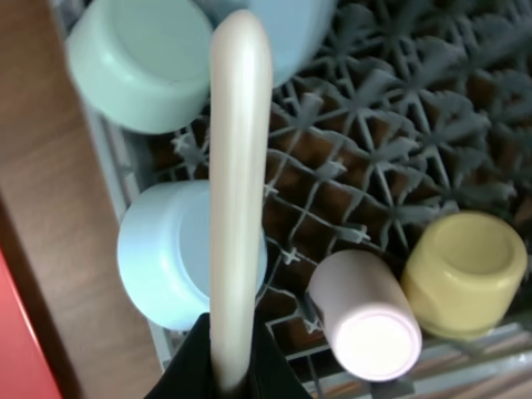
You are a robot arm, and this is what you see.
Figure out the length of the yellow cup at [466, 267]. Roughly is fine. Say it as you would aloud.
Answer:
four inches
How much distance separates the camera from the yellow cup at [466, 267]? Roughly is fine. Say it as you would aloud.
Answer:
nine inches
